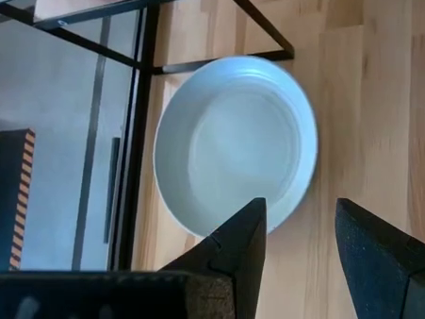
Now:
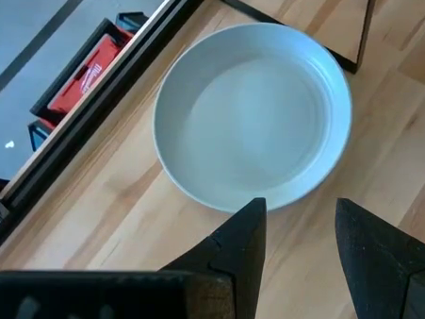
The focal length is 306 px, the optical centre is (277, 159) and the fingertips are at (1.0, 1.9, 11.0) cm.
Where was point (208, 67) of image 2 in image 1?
[182, 125]
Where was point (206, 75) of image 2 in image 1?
[185, 133]
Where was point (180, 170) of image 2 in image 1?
[203, 225]
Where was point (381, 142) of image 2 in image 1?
[349, 98]
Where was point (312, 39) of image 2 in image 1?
[242, 55]
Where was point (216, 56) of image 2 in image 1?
[181, 116]
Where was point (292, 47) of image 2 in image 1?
[234, 72]
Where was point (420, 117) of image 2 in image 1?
[370, 53]
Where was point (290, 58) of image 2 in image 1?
[238, 81]
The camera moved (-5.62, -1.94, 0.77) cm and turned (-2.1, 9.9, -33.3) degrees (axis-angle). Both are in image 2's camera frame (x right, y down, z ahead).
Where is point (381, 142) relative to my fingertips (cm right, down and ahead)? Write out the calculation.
In image 1: (349, 98)
Lens distortion: small
Corrected for the turn = (349, 98) rotated by (2.1, -9.9, 33.3) degrees = (322, 123)
Shift in x = 322 − 381 = -59 px
Pixels from centre = 322 − 277 = 45 px
Depth = (focal length × move right − pixels from centre × move ahead) / shift = (306 × (-5.62) − 45 × 0.77) / (-59) = (-1719.72 − 34.65) / (-59) = -1754.37 / (-59) = 29.7 cm
Right of the camera = (x − centre x) × depth / focal length = (381 − 277) × 29.7 / 306 = 10.1 cm
Down from the camera = (y − centre y) × depth / focal length = (142 − 159) × 29.7 / 306 = -1.6 cm
From the fingertips = (right, down, depth) − fingertips = (10.1, -1.6, 29.7) − (1.0, 1.9, 11.0) = (9.1, -3.5, 18.7) cm
If I closed now, would that point be between the fingertips? no
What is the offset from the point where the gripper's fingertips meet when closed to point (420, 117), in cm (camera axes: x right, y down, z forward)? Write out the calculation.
In image 1: (370, 53)
Lens distortion: small
Corrected for the turn = (370, 53) rotated by (2.1, -9.9, 33.3) degrees = (362, 98)
Shift in x = 362 − 420 = -58 px
Pixels from centre = 362 − 277 = 85 px
Depth = (focal length × move right − pixels from centre × move ahead) / shift = (306 × (-5.62) − 85 × 0.77) / (-58) = (-1719.72 − 65.45) / (-58) = -1785.17 / (-58) = 30.8 cm
Right of the camera ≈ 14.6 cm
Down from the camera ≈ -4.2 cm
From the fingertips = (right, down, depth) − fingertips = (14.6, -4.2, 30.8) − (1.0, 1.9, 11.0) = (13.6, -6.1, 19.8) cm
If I closed now, would that point be between the fingertips? no
